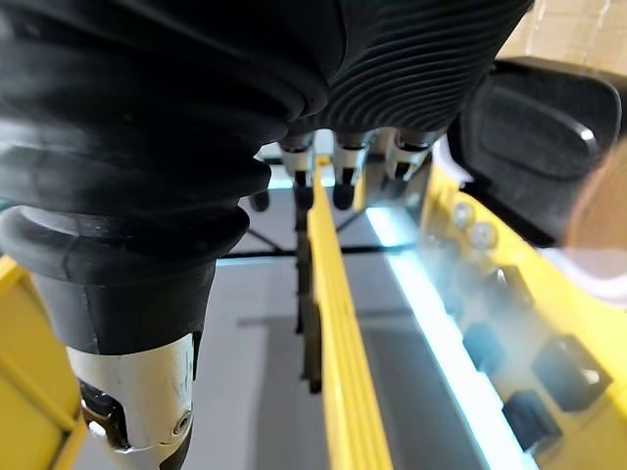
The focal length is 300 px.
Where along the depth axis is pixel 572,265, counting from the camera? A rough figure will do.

28 cm.

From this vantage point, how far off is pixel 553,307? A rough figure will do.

59 cm.

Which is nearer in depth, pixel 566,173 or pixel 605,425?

Pixel 566,173.

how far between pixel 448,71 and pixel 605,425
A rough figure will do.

72 cm.

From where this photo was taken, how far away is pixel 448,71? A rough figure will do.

8 cm.

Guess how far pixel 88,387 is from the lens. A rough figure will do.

7 cm.

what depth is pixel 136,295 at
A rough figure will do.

6 cm.

